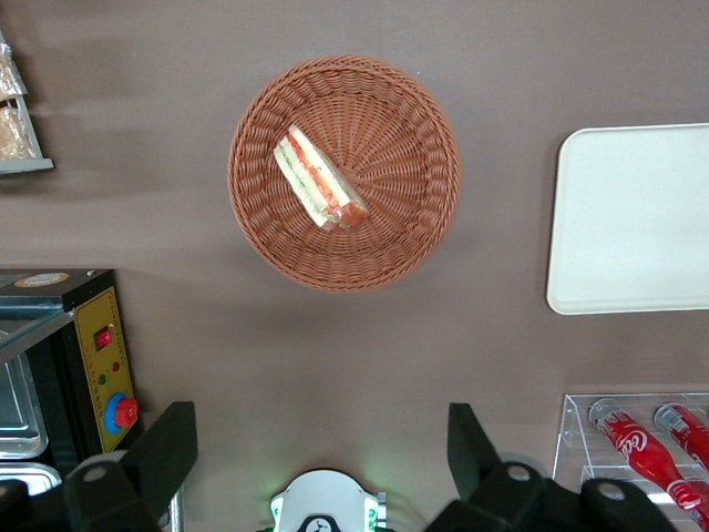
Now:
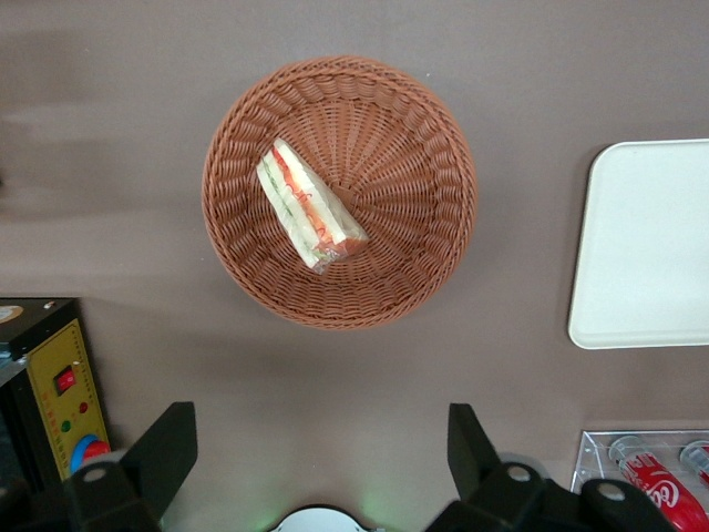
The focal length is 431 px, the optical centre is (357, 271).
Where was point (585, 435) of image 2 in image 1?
[567, 397]
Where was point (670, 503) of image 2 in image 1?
[639, 448]
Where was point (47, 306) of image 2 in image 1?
[89, 273]
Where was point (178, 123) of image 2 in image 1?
[207, 114]
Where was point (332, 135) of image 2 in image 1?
[338, 123]
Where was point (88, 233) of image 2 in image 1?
[125, 210]
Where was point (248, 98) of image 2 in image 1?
[268, 89]
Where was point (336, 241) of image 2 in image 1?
[341, 204]
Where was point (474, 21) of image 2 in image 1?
[456, 28]
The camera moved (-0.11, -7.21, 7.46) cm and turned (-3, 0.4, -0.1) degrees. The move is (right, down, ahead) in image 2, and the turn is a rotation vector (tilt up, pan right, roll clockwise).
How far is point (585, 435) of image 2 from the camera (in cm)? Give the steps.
Same point in image 1: (567, 397)
Lens distortion: small
Corrected for the turn = (567, 397) rotated by (3, -0.4, 0.1) degrees = (560, 373)
Parallax in y = 373 - 435 = -62 px
Pixels from centre = 373 - 271 = 102 px
Depth = (focal length * move down - pixels from centre * move ahead) / parallax = (431 * (-7.21) - 102 * 7.46) / (-62) = (-3107.51 - 760.92) / (-62) = -3868.43 / (-62) = 62.4 cm
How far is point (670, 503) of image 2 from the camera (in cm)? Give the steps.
Same point in image 1: (639, 448)
Lens distortion: small
Corrected for the turn = (639, 448) rotated by (3, -0.4, 0.1) degrees = (629, 422)
Parallax in y = 422 - 503 = -81 px
Pixels from centre = 422 - 271 = 151 px
Depth = (focal length * move down - pixels from centre * move ahead) / parallax = (431 * (-7.21) - 151 * 7.46) / (-81) = (-3107.51 - 1126.46) / (-81) = -4233.97 / (-81) = 52.3 cm
